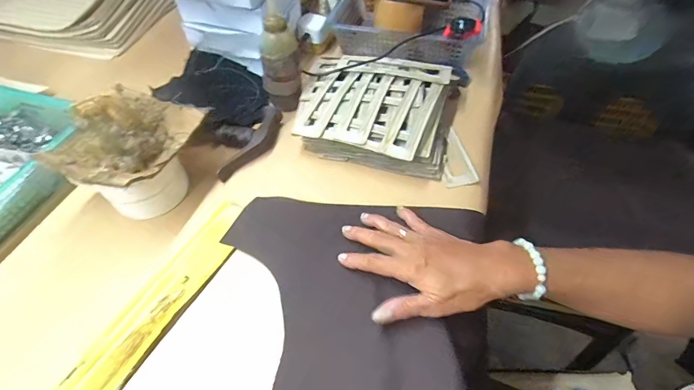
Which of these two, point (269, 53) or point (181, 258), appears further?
point (269, 53)

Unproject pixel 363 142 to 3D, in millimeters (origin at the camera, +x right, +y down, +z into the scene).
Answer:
(19, -61, 423)

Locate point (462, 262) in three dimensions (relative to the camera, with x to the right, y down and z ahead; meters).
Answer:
(0.102, 0.060, 0.318)

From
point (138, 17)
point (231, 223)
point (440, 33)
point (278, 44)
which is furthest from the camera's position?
point (138, 17)

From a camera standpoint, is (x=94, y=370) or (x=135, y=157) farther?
(x=135, y=157)

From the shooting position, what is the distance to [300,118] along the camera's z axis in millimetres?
460

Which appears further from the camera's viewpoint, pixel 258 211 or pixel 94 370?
pixel 258 211

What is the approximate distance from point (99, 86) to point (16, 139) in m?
0.21

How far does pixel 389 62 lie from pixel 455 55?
0.12 metres

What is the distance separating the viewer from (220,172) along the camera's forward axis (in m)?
0.43

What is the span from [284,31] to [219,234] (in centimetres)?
25.6

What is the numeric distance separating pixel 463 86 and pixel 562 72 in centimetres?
36.1

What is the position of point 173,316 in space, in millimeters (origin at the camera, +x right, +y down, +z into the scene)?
(-163, 114, 337)

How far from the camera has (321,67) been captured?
52.9cm

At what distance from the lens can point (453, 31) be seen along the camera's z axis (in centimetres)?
49.6

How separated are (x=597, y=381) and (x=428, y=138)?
0.41 meters

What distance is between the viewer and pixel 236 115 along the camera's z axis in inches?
20.32

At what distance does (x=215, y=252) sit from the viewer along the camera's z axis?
37.8 cm

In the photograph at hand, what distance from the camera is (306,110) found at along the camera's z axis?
46.7cm

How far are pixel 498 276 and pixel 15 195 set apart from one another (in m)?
0.50

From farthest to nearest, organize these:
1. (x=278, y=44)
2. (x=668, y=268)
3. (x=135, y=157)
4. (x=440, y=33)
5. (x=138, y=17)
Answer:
1. (x=138, y=17)
2. (x=440, y=33)
3. (x=278, y=44)
4. (x=135, y=157)
5. (x=668, y=268)

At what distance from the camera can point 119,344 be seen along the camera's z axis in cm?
32.3

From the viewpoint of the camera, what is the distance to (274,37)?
44.2 cm
